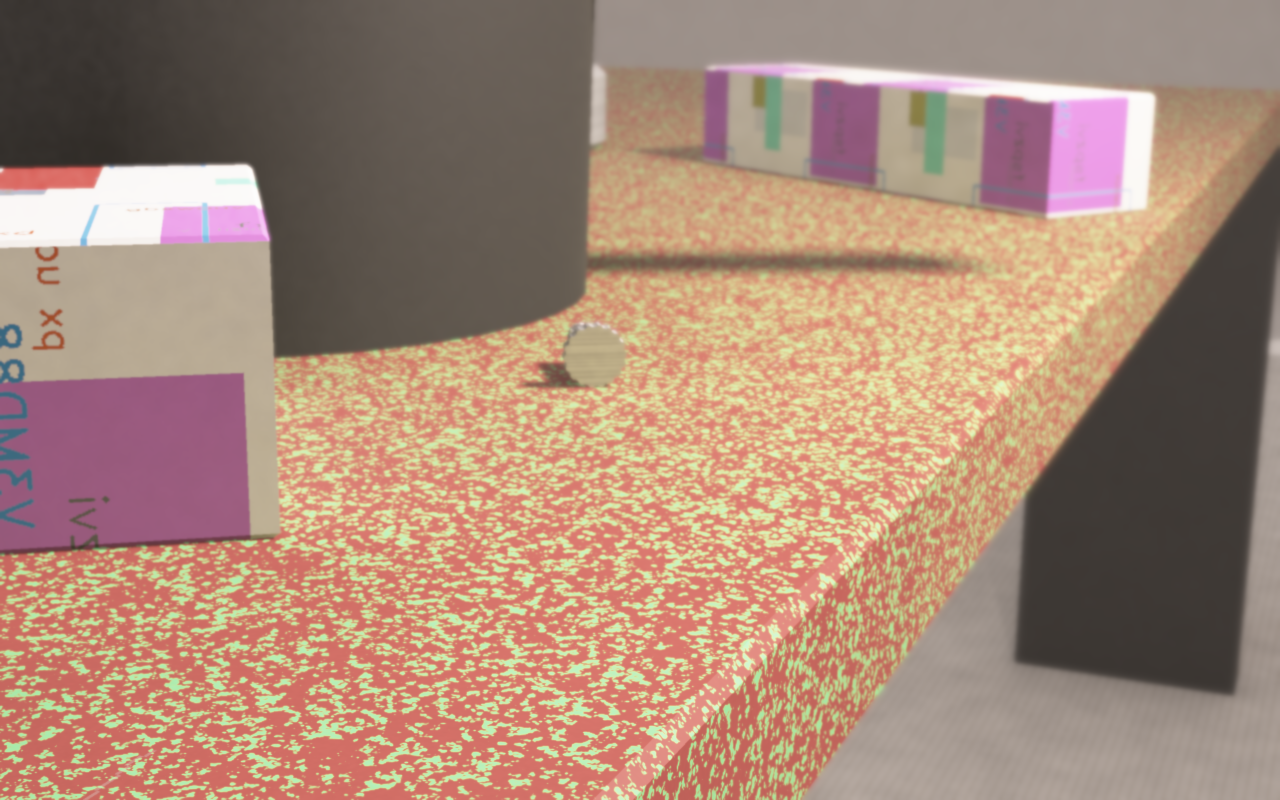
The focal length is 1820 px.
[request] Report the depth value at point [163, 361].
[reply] 9.5 inches
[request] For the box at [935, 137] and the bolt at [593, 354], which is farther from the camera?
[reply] The box
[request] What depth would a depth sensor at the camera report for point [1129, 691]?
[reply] 96.5 inches
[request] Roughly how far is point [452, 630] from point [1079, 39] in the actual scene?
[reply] 169.1 inches
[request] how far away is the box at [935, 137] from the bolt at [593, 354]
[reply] 11.8 inches
